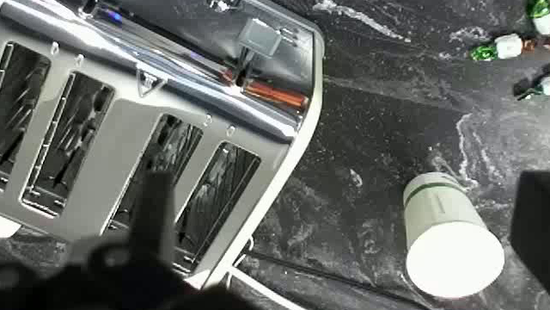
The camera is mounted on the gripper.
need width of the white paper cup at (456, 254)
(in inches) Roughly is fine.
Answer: Around 3 inches
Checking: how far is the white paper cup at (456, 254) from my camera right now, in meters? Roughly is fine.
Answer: Around 0.59 meters
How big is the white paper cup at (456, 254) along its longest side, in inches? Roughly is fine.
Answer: Around 5 inches
